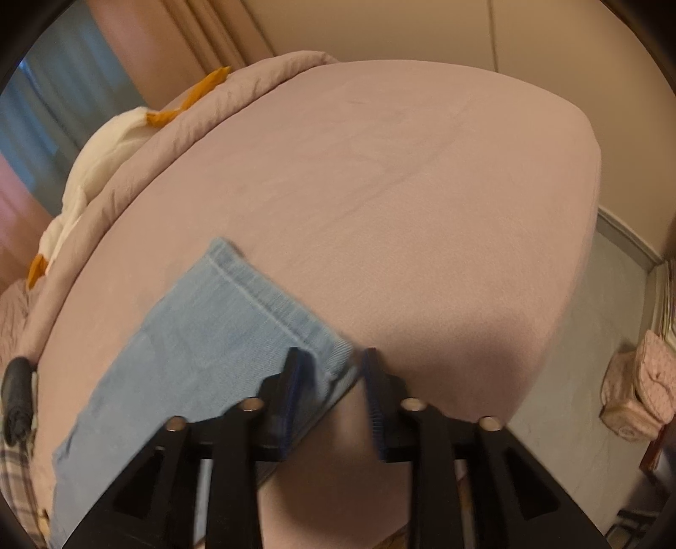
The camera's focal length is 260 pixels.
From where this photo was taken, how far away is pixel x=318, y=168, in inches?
8.2 inches
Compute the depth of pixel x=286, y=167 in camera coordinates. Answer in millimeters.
228 millimeters
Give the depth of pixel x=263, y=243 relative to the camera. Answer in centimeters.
18.0 centimeters
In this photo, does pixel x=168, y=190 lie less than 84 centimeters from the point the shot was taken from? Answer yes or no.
yes
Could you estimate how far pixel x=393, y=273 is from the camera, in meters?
0.135 meters
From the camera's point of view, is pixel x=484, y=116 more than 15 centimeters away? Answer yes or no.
yes
